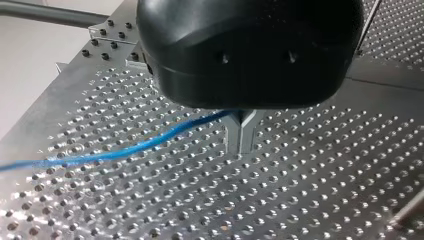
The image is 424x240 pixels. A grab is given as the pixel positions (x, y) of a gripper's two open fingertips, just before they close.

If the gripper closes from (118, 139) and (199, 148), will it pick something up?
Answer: Yes

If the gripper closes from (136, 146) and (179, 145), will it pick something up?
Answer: No

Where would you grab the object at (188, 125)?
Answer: [[127, 126], [207, 140]]

